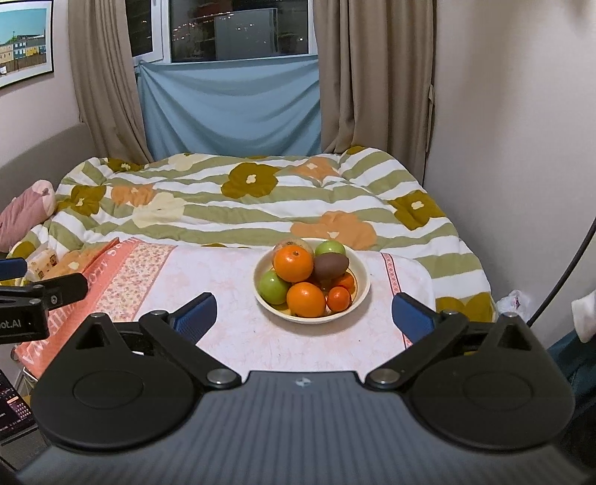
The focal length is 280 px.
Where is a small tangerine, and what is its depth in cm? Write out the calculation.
Position in the image: (339, 298)
Edges: (326, 303), (350, 295)
Size in pixels = √((350 − 326)² + (303 − 295)²) = 25 px
Physical size ≈ 3.7 cm
Depth = focal length × physical size / size in pixels = 280 × 3.7 / 25 = 41.4 cm
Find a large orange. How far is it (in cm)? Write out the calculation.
Position in the image: (292, 264)
Edges: (276, 251), (309, 275)
Size in pixels = √((309 − 276)² + (275 − 251)²) = 41 px
Physical size ≈ 6.1 cm
Depth = focal length × physical size / size in pixels = 280 × 6.1 / 41 = 41.7 cm
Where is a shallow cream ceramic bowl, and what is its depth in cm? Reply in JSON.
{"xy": [360, 289], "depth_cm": 45.5}
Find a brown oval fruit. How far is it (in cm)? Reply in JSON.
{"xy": [331, 265], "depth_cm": 43.5}
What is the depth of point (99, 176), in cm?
118.5
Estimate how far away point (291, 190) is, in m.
1.062
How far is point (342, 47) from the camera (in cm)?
111.1
